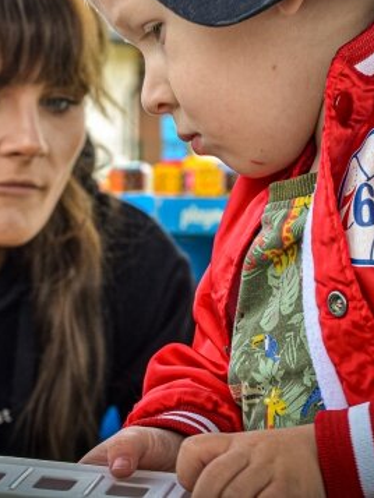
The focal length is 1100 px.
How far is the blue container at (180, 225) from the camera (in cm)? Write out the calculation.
Opposite edges: (121, 197), (226, 198)
Actual size ≈ 23.3 cm
Size in pixels = √((226 − 121)² + (198 − 197)²) = 105 px
Depth = focal length × actual size / size in pixels = 1100 × 23.3 / 105 = 244.1 cm
